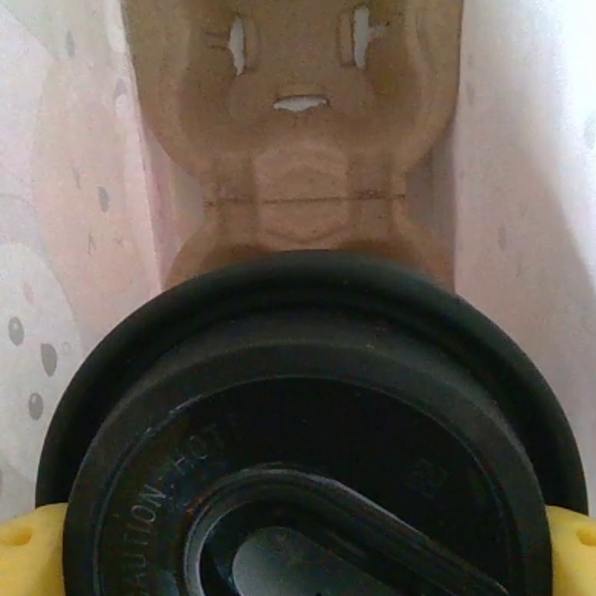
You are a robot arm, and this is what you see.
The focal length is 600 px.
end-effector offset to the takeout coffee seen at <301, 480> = left 0.00 meters / up 0.02 meters / back 0.01 meters
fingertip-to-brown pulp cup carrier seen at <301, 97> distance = 0.19 meters
